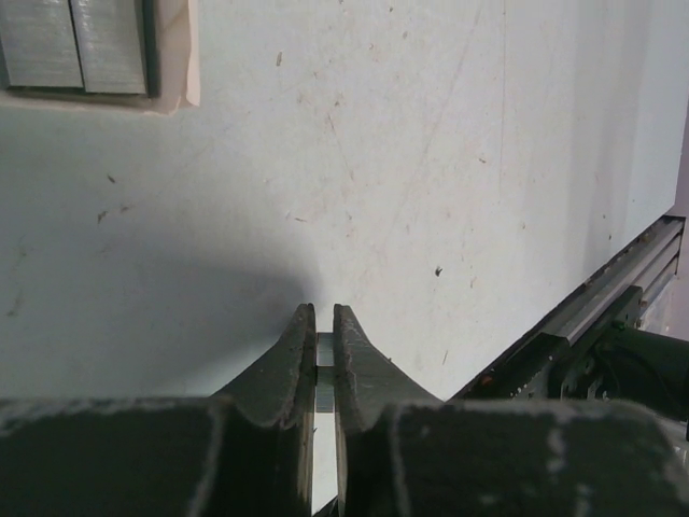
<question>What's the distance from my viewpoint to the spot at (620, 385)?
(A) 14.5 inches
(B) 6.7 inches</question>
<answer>A</answer>
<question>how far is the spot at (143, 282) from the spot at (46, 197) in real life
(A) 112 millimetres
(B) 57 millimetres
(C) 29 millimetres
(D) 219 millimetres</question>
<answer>C</answer>
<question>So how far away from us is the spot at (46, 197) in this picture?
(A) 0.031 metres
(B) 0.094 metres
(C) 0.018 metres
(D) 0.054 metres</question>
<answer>B</answer>
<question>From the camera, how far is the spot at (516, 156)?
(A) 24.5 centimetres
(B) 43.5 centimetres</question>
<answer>A</answer>
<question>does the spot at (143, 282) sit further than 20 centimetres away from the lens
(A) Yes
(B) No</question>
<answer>B</answer>
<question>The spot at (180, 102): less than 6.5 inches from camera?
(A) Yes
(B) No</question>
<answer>A</answer>
